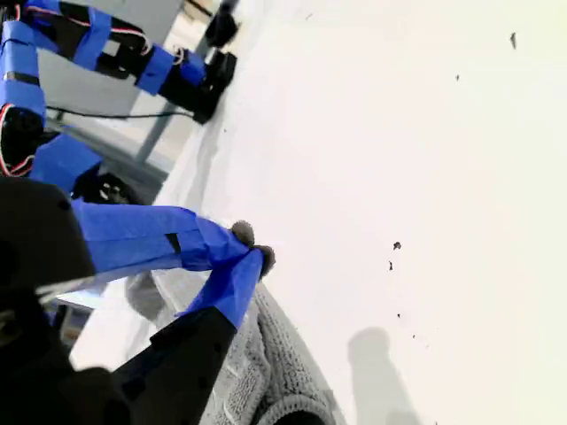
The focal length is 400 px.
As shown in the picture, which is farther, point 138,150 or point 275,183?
point 138,150

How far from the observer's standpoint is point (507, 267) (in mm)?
121

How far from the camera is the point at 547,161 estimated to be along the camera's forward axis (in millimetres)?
124

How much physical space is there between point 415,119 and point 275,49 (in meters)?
0.290

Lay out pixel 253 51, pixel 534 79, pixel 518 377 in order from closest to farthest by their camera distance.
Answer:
pixel 518 377
pixel 534 79
pixel 253 51

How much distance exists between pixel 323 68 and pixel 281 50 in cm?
13.2

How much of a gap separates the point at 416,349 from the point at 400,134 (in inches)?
3.99

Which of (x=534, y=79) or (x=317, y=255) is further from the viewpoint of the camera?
(x=317, y=255)

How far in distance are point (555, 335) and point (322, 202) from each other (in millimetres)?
136

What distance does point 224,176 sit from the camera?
39.3 cm

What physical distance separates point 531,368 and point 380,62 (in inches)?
7.19

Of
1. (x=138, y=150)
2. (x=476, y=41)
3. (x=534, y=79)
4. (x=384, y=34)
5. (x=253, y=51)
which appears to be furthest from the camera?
(x=138, y=150)

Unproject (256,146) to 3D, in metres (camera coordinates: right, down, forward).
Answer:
(-0.027, -0.058, 0.353)

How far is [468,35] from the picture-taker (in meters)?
0.179

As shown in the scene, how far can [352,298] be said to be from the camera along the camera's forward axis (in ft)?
0.559

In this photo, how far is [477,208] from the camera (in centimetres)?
13.8

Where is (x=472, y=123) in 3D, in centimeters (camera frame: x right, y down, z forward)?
(7.2, -3.4, 15.6)

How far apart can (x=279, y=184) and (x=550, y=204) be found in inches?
7.22

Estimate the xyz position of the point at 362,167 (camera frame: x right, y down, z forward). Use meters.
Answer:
(0.039, -0.023, 0.205)

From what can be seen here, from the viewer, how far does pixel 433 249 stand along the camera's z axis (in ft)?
0.480

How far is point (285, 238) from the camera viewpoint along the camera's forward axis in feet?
0.789

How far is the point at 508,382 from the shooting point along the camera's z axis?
10.7 cm
